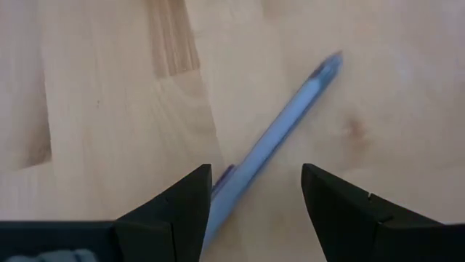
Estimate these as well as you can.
- how far ahead of the gripper tips is the slim blue pen at [272, 138] along its axis
- 18 millimeters
- Left/right offset of the slim blue pen at [272, 138] with respect to the end effector?
- 10 millimeters right
